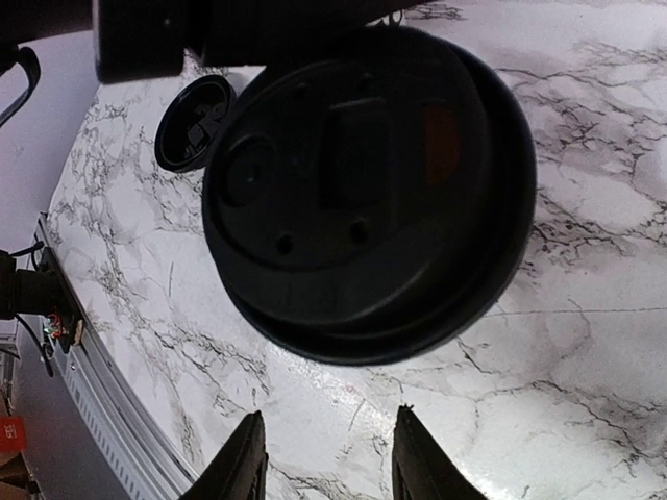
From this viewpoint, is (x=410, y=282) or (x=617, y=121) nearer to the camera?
(x=410, y=282)

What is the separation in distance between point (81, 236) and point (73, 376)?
183 millimetres

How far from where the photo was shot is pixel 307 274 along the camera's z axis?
0.074 metres

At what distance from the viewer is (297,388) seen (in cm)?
20.5

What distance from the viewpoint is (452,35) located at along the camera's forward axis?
192mm

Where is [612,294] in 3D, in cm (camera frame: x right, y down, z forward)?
(13.5, 2.2, 13.1)

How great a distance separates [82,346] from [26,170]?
36.6 centimetres

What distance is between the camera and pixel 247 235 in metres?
0.086

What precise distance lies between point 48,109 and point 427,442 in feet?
2.253

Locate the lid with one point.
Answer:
(365, 188)

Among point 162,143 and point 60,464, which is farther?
point 60,464

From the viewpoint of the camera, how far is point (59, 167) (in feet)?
1.695

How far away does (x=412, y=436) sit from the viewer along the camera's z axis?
2.99 inches

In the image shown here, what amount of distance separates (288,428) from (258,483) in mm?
131

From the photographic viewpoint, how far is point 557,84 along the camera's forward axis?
0.157 metres

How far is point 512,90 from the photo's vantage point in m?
0.170

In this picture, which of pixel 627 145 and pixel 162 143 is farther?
pixel 162 143

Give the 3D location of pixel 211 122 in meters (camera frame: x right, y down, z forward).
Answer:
(-0.097, -0.106, 0.284)
